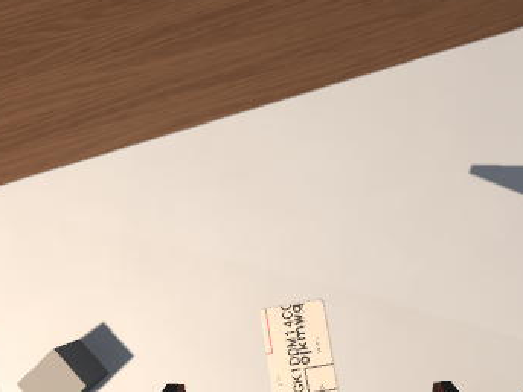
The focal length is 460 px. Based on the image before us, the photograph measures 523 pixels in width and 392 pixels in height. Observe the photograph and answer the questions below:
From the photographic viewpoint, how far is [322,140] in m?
0.401

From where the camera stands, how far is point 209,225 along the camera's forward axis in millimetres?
404

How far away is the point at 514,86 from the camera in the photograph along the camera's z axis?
1.265ft

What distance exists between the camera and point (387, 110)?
1.302 feet

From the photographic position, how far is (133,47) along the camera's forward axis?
1.147m

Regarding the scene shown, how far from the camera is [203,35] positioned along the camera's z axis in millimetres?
1130

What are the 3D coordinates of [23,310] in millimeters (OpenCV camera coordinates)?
(-207, 100, 416)

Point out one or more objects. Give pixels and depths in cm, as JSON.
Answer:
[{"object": "card", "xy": [299, 356], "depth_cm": 38.1}, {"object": "cube", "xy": [63, 378], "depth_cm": 36.4}]

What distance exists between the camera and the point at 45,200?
1.395ft

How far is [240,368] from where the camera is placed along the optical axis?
15.21 inches
